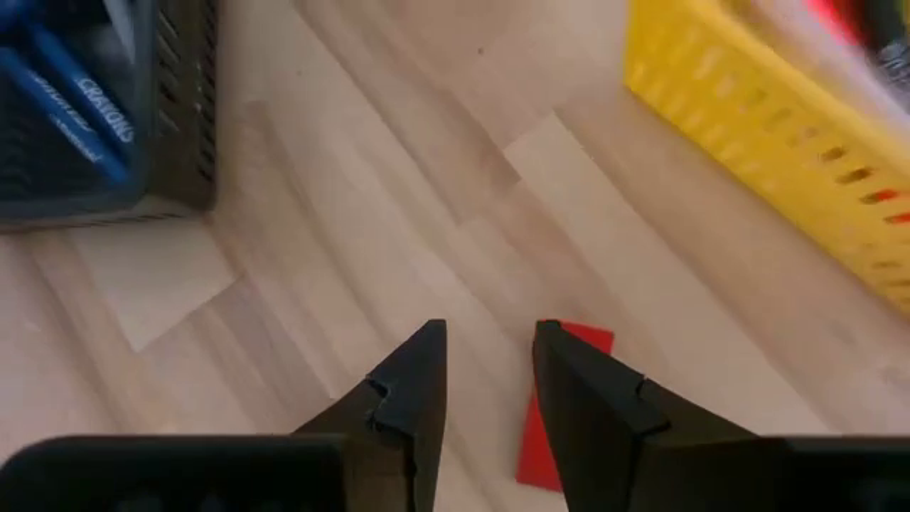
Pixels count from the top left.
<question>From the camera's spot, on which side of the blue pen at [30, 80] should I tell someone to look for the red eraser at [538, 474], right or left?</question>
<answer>right</answer>
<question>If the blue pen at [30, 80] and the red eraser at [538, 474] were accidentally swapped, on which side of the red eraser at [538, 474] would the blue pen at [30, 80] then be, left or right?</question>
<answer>right</answer>
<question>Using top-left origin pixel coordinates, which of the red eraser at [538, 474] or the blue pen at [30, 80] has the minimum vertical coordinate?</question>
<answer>the blue pen</answer>
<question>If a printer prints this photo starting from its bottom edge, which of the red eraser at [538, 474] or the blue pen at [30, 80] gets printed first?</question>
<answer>the red eraser</answer>
